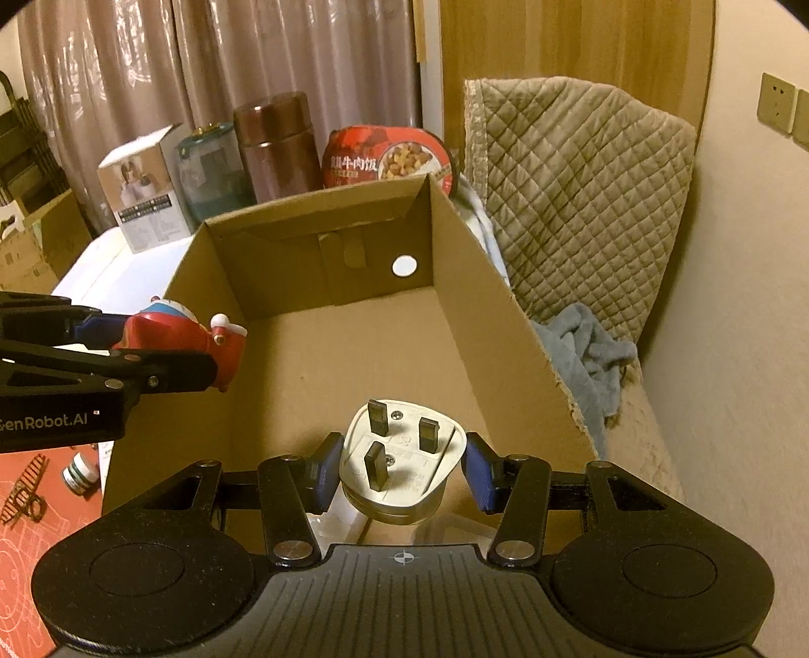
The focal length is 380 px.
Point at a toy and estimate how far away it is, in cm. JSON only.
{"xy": [177, 337], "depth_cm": 14.9}
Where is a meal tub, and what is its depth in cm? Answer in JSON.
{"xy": [390, 157], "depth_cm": 46.2}
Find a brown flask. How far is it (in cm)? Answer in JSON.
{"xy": [278, 147], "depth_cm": 44.1}
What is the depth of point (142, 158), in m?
0.426
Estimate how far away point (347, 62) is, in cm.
101.9
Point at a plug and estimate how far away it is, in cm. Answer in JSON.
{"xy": [402, 466], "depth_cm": 12.7}
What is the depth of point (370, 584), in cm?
5.0
